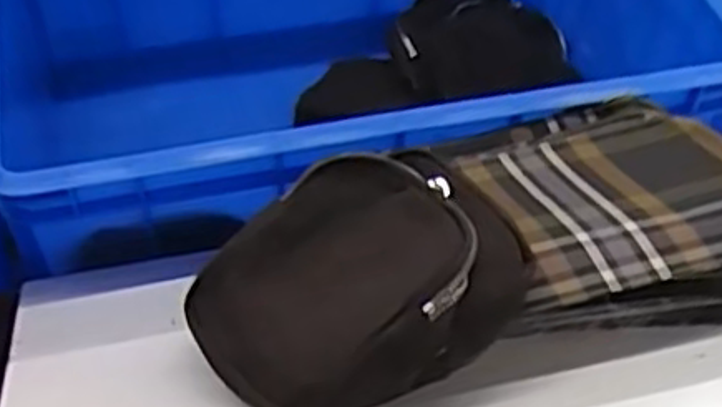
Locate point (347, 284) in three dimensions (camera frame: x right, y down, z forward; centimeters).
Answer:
(-0.7, 4.1, 47.1)

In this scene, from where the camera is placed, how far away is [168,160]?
1.898ft

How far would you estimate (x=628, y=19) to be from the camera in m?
0.849

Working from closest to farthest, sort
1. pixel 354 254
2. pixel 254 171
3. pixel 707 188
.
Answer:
pixel 354 254
pixel 707 188
pixel 254 171

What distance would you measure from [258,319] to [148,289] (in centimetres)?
13.6

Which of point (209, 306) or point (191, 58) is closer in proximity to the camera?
point (209, 306)

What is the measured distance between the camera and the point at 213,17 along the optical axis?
3.053 feet

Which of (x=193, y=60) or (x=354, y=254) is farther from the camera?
(x=193, y=60)

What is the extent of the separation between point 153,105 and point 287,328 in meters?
0.469

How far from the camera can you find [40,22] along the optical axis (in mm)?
878

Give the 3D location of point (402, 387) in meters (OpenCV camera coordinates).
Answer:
(0.020, 0.087, 0.446)

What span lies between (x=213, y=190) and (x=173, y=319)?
3.87 inches

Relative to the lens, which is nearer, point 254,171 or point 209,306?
point 209,306

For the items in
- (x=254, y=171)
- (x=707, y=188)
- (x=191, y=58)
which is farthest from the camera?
(x=191, y=58)

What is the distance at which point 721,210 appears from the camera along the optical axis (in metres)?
0.519

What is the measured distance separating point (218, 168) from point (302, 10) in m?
0.392

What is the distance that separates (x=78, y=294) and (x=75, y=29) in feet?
1.281

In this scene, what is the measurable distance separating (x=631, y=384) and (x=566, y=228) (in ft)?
0.295

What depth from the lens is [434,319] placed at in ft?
1.458

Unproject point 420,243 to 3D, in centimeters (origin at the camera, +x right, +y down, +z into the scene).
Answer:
(3.0, 2.0, 47.3)

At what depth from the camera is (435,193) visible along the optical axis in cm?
49.7

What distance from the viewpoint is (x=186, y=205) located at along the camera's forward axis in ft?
2.037

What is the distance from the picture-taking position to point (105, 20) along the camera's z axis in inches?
35.88
